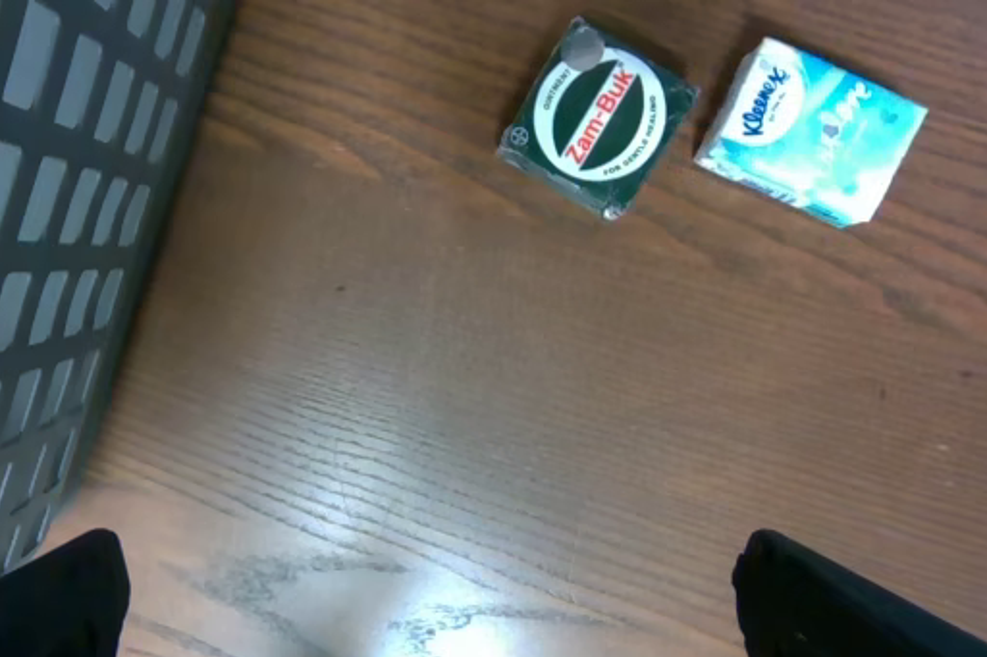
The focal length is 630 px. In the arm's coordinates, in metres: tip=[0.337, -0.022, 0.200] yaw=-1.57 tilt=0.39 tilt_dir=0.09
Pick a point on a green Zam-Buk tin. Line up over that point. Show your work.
Green Zam-Buk tin: at (598, 116)
Going straight down, the gripper lands at: (438, 390)
Offset right in the picture ≈ 0.067 m
Offset up in the picture ≈ 0.121 m
Picture right, in the arm's axes = (cos(yaw), sin(yaw)) = (cos(-1.57), sin(-1.57)) = (0.001, -1.000)
Picture up, in the arm's axes = (-sin(yaw), cos(yaw)) = (1.000, 0.001)
Move = offset right × picture right + offset up × picture up = 0.067 × (0.001, -1.000) + 0.121 × (1.000, 0.001) = (0.121, -0.067) m
New position = tip + move = (0.337, -0.022) + (0.121, -0.067) = (0.458, -0.089) m
Distance to move = √(0.121² + (-0.067)²) = 0.138 m
Lined up already (within 0.02 m)? 0.138 ≥ 0.02, so no
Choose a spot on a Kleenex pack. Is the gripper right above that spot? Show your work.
Kleenex pack: at (816, 131)
Going straight down, the gripper lands at: (438, 390)
Offset right in the picture ≈ 0.156 m
Offset up in the picture ≈ 0.115 m
Picture right, in the arm's axes = (cos(yaw), sin(yaw)) = (cos(-1.57), sin(-1.57)) = (0.001, -1.000)
Picture up, in the arm's axes = (-sin(yaw), cos(yaw)) = (1.000, 0.001)
Move = offset right × picture right + offset up × picture up = 0.156 × (0.001, -1.000) + 0.115 × (1.000, 0.001) = (0.115, -0.156) m
New position = tip + move = (0.337, -0.022) + (0.115, -0.156) = (0.452, -0.178) m
Distance to move = √(0.115² + (-0.156)²) = 0.194 m
Lined up (within 0.02 m)? 0.194 ≥ 0.02, so no
